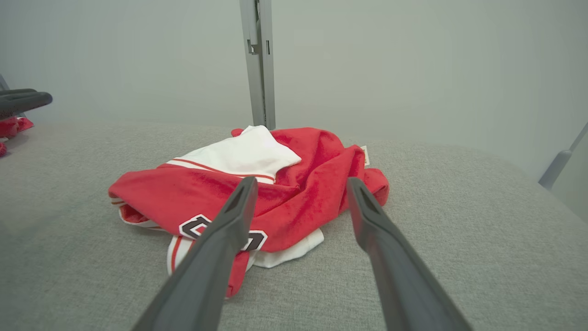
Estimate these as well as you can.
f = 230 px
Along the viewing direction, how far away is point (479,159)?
37.6 centimeters.
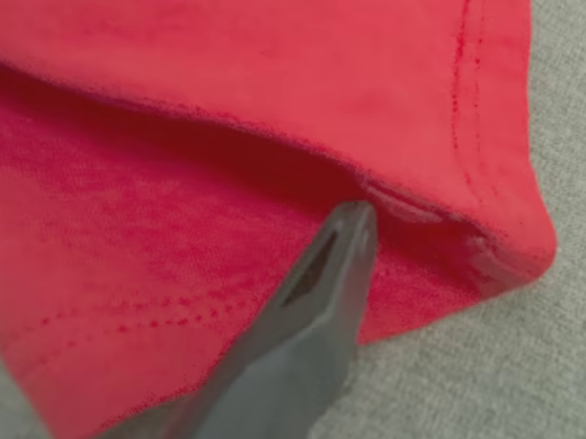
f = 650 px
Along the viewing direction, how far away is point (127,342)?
11.0 centimeters.
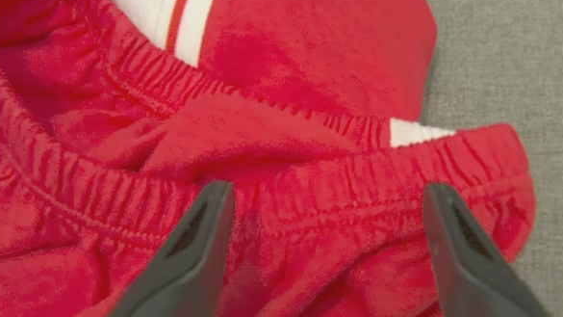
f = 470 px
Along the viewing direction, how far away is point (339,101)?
12.9 centimeters.
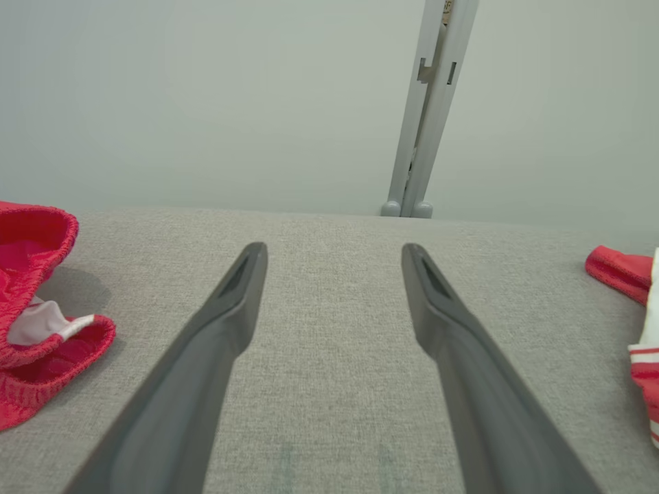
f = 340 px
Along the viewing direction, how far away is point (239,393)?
19.2 centimeters.
